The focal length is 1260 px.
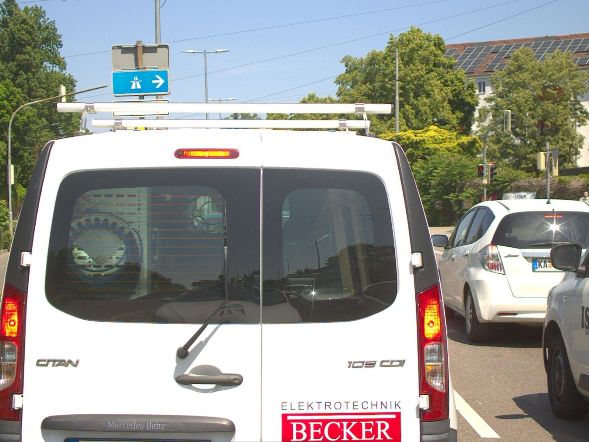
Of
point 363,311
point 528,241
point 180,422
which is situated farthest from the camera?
point 528,241

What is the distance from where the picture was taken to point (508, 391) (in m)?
10.2

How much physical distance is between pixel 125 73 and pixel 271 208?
2220cm

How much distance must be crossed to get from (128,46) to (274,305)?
74.1 ft

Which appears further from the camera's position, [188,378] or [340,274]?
[340,274]

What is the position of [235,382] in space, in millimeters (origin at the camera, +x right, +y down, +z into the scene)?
(-206, 558, 4402)

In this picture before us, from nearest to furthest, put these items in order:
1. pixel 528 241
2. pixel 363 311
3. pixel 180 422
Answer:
1. pixel 180 422
2. pixel 363 311
3. pixel 528 241

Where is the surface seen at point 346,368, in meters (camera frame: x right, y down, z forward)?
(0.18, 0.51, 4.41)

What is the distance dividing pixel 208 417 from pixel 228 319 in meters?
0.36

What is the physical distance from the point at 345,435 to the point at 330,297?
77cm

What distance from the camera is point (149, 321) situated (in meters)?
4.39

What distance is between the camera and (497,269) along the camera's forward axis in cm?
1294

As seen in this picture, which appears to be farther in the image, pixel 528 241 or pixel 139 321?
pixel 528 241

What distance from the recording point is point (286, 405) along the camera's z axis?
14.4 ft

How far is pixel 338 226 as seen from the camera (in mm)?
4926

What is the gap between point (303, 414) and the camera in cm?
442

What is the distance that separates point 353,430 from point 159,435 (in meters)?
0.68

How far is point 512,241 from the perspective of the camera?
14.0 metres

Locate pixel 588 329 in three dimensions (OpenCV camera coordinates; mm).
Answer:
(1892, 690, 8145)

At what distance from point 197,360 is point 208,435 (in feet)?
0.86

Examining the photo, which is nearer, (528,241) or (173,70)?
(528,241)

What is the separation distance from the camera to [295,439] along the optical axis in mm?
4372

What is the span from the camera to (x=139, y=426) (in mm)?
4414
